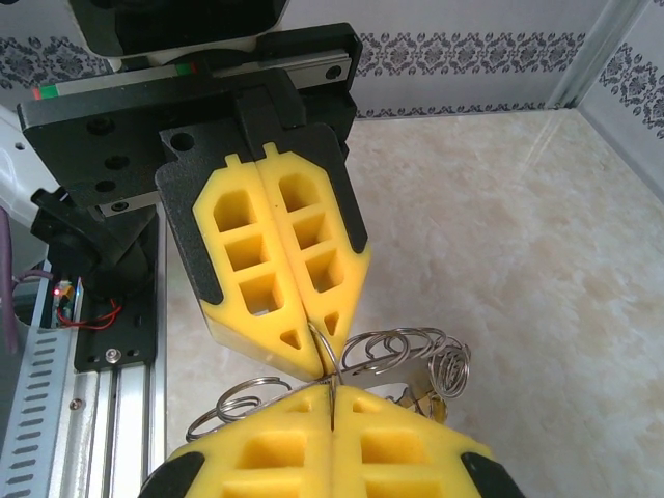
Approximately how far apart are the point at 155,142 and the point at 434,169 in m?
0.526

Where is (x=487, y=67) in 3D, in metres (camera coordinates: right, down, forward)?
(0.270, -0.323, 0.706)

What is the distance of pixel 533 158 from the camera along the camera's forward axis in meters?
0.636

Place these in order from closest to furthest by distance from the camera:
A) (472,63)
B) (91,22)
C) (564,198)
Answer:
1. (91,22)
2. (564,198)
3. (472,63)

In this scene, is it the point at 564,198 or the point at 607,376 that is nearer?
the point at 607,376

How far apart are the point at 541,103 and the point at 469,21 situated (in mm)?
270

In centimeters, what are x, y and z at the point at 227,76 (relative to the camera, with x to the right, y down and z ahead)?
(-3.0, -5.0, 11.5)

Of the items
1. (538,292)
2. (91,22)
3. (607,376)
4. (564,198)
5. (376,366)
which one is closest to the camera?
(91,22)

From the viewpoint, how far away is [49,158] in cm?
10.8

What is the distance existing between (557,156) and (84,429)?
2.349 ft

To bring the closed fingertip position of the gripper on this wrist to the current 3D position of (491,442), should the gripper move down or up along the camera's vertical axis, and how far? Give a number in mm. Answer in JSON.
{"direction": "down", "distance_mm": 142}

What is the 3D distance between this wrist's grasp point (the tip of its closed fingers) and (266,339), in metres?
0.026

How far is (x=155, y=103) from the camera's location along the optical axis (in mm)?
107

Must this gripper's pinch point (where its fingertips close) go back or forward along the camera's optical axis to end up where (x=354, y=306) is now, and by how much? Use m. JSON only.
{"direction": "forward", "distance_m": 0.024}

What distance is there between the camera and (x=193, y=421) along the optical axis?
1.191ft

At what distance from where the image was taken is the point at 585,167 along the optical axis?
637 mm

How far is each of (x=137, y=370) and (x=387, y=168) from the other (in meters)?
0.407

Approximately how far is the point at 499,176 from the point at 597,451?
374mm

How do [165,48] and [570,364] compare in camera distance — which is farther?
[570,364]

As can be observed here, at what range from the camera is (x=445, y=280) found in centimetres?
48.3

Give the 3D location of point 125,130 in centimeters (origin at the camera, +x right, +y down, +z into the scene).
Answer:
(-5.6, -3.3, 11.0)

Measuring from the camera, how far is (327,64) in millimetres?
135

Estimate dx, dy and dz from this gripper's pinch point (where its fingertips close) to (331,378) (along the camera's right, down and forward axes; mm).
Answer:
(-1, -1, 20)

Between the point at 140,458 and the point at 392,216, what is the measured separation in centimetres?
38.0

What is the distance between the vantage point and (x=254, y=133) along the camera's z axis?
0.368 ft

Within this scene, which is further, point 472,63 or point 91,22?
point 472,63

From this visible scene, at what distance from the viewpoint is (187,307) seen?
0.428 metres
